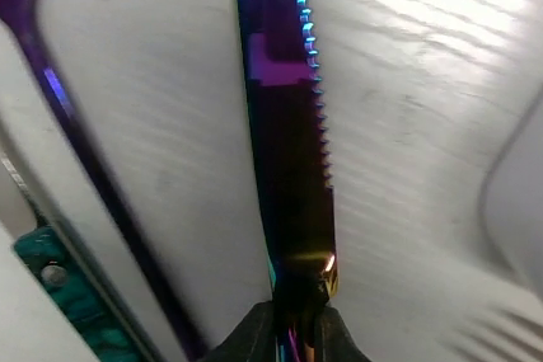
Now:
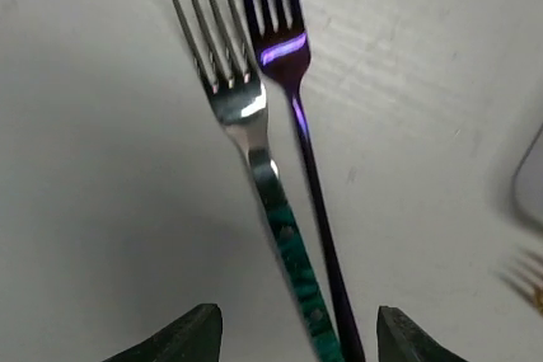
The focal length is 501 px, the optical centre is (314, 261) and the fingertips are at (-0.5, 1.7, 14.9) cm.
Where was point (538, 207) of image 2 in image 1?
[516, 253]
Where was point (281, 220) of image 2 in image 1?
[36, 255]
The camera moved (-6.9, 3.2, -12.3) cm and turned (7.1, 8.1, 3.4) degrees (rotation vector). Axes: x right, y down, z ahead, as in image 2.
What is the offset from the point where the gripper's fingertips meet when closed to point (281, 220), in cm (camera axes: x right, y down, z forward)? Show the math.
Match in image 1: (36, 255)
Lens distortion: small
Corrected for the turn = (36, 255) rotated by (-7.1, -8.1, -3.4) degrees = (-66, 340)
Shift in x = -66 - 281 = -347 px
Pixels from centre = -66 - 314 = -380 px
Depth = (focal length * move right - pixels from centre * move ahead) / shift = (501 * (-6.9) - (-380) * (-12.3)) / (-347) = (-3456.9 - 4674) / (-347) = -8130.9 / (-347) = 23.4 cm
Right of the camera = (x - centre x) * depth / focal length = (281 - 314) * 23.4 / 501 = -1.5 cm
Down from the camera = (y - centre y) * depth / focal length = (220 - 261) * 23.4 / 501 = -1.9 cm
From the fingertips = (right, down, depth) - fingertips = (-1.5, -1.9, 23.4) - (-0.5, 1.7, 14.9) = (-1.0, -3.6, 8.5) cm
If I closed now, would that point be between the fingertips? no
